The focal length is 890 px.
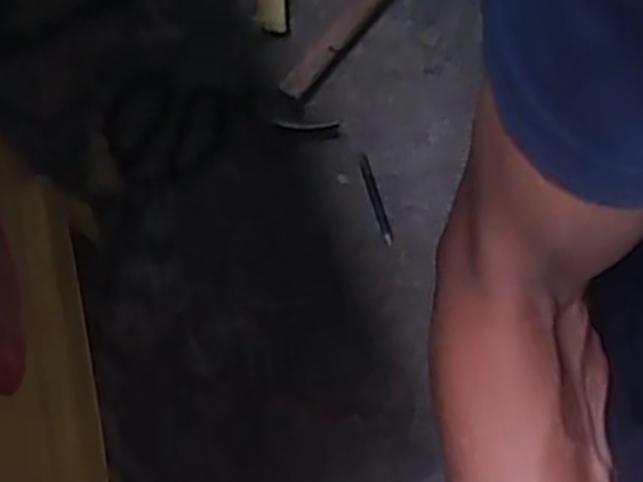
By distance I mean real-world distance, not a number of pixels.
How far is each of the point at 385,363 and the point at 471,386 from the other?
0.33 metres

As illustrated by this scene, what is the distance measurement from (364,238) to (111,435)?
0.840ft

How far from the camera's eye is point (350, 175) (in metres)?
0.75

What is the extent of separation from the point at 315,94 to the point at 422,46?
0.11 metres

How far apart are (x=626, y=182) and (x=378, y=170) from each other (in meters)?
0.46

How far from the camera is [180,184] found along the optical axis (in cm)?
73.9

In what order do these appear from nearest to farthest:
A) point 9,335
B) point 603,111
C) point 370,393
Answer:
point 603,111, point 9,335, point 370,393

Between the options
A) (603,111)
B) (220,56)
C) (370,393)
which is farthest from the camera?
(220,56)

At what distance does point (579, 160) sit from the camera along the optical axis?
29.9 cm

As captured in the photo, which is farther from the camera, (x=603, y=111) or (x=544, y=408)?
(x=544, y=408)

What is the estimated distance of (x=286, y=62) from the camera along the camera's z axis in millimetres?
769

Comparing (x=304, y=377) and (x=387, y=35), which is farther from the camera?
(x=387, y=35)

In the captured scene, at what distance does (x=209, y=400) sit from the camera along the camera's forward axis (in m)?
0.68

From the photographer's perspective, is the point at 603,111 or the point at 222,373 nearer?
the point at 603,111

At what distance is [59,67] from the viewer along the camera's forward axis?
74.3cm

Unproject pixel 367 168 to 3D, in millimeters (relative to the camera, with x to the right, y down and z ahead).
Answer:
(38, -61, 753)

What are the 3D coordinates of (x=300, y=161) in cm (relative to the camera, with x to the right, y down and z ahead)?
(-1.8, -6.7, 75.2)

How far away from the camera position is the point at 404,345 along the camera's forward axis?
2.280 ft

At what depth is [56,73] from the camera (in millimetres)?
742

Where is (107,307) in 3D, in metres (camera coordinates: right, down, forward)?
(-0.171, 0.053, 0.695)

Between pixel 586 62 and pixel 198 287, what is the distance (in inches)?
18.93

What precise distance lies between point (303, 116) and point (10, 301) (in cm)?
36.2

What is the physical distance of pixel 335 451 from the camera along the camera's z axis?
0.67m
